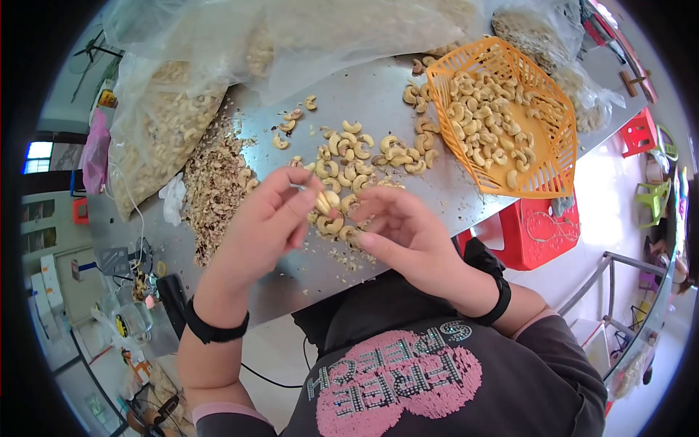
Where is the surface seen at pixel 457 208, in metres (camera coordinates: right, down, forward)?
(0.126, -0.031, 0.281)

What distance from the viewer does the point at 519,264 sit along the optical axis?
1.663 feet

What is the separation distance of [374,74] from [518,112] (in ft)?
0.76

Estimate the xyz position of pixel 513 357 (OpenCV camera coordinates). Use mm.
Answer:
(143, 120, 151)

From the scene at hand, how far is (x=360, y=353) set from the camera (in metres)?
0.23

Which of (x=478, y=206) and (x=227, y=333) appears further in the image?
(x=478, y=206)

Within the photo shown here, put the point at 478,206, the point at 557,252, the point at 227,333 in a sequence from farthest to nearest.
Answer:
1. the point at 557,252
2. the point at 478,206
3. the point at 227,333

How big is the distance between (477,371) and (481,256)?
0.473 ft

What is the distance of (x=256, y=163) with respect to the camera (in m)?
0.29

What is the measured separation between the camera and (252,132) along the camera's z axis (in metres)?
0.29

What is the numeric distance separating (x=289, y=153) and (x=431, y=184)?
0.20m

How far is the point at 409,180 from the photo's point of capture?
0.28m

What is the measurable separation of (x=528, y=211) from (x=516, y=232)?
0.220 ft

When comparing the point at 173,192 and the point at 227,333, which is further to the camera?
the point at 173,192

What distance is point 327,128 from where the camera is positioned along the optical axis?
0.28m

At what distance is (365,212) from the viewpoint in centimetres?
22.1

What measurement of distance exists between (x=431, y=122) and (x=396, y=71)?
9.8 cm

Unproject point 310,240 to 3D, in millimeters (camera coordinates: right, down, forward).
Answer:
(-70, 12, 296)

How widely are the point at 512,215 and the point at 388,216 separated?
452 millimetres

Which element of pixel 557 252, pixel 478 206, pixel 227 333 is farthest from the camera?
pixel 557 252

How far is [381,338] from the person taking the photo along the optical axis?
246mm

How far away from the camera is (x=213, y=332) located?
0.16 metres

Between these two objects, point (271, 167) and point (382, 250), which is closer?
point (382, 250)
